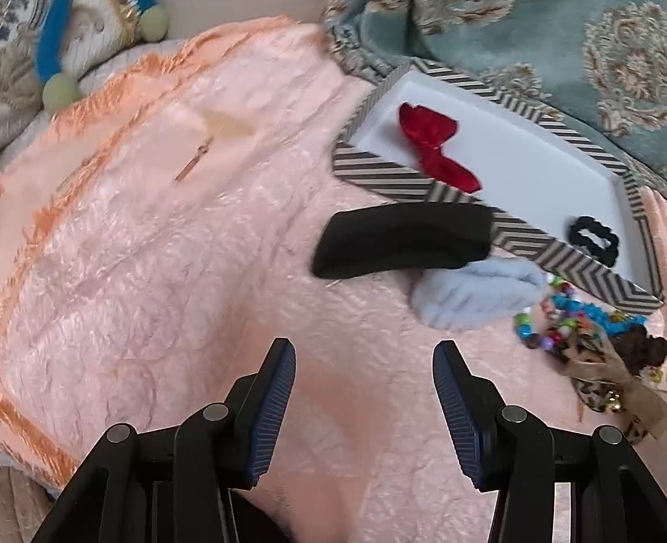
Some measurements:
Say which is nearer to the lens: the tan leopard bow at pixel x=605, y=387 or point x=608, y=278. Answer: The tan leopard bow at pixel x=605, y=387.
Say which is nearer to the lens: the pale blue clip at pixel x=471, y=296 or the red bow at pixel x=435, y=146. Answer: The pale blue clip.
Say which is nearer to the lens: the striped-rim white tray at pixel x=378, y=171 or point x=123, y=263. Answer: Point x=123, y=263.
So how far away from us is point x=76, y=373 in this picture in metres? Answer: About 0.154 m.
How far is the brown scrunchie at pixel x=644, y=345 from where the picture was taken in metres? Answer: About 0.175 m.
